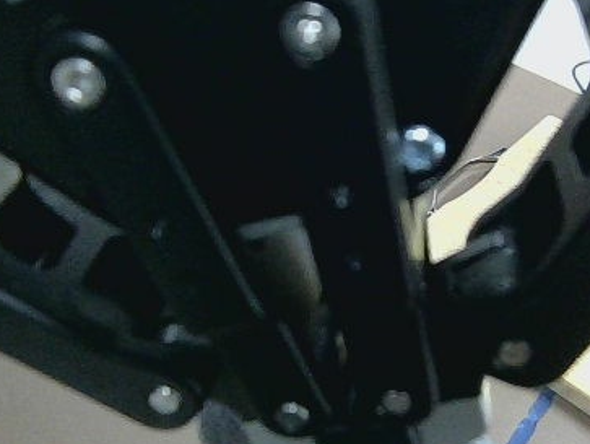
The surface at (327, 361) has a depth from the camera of 0.116 meters.
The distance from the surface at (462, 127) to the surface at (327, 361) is 0.046 meters.
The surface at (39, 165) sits 0.097 meters from the camera.
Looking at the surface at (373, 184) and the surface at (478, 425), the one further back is the surface at (478, 425).
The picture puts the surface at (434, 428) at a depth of 0.122 meters.
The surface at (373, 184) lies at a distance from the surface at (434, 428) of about 0.052 meters.
